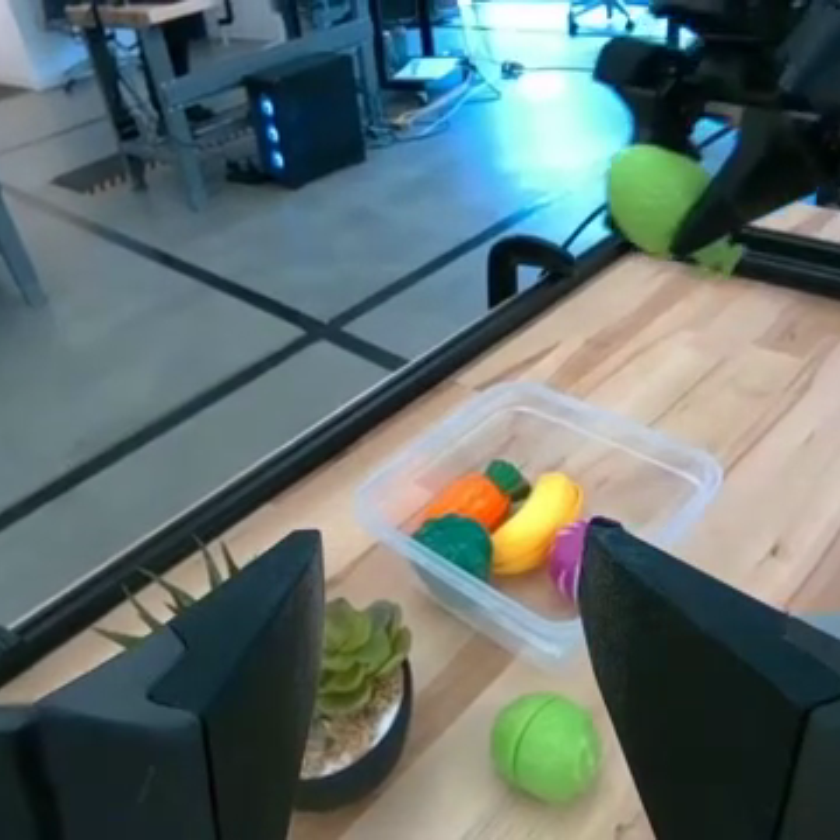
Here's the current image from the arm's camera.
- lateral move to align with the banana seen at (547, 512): 9.7 centimetres to the right
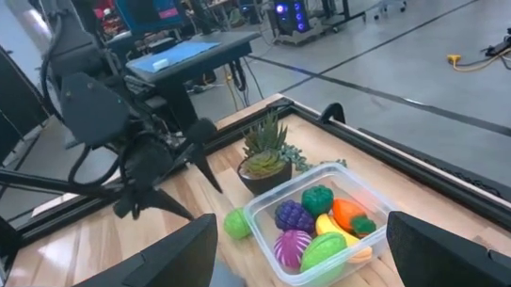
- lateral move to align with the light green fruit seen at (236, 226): 7.1 centimetres to the left
